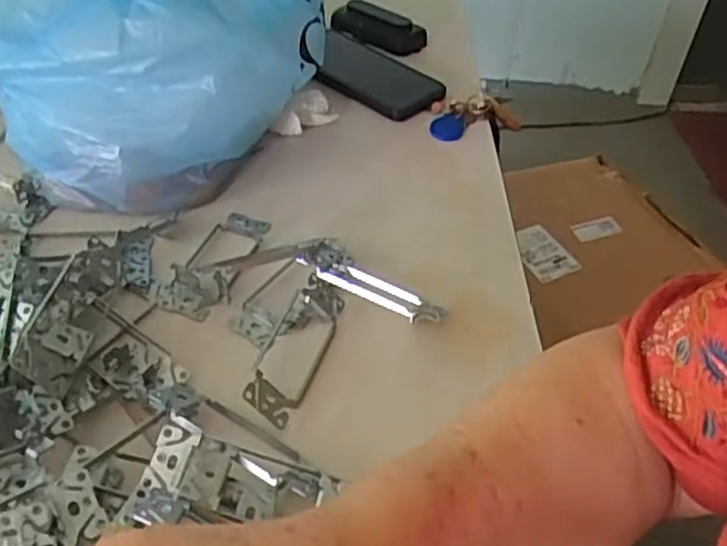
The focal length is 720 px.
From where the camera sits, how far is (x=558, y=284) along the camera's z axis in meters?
1.063

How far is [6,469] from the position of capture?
0.355 meters

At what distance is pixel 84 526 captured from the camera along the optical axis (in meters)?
0.339

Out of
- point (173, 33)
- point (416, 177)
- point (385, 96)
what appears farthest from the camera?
point (385, 96)

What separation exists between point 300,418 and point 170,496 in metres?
0.094

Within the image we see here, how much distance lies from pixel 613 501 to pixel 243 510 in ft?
0.599

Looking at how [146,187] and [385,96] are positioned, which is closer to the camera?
[146,187]

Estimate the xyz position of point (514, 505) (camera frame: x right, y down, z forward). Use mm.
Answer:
(65, 99, 316)

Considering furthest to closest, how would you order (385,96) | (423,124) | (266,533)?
1. (385,96)
2. (423,124)
3. (266,533)

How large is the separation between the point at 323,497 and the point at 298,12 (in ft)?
1.238

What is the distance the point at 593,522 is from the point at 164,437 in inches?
8.46

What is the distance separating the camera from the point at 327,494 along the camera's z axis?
373 millimetres

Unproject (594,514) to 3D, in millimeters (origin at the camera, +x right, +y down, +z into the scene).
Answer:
(108, 113, 346)

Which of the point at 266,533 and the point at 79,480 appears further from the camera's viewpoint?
the point at 79,480

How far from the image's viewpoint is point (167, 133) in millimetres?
507

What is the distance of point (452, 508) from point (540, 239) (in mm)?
861

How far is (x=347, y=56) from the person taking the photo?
0.735 m

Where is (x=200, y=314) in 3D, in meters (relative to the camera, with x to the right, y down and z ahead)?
(-0.109, 0.027, 0.481)

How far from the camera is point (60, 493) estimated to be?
1.137ft

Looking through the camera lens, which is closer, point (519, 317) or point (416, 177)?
point (519, 317)

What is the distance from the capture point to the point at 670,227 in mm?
1122

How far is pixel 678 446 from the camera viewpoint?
0.349 m

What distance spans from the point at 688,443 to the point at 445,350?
16.0 cm
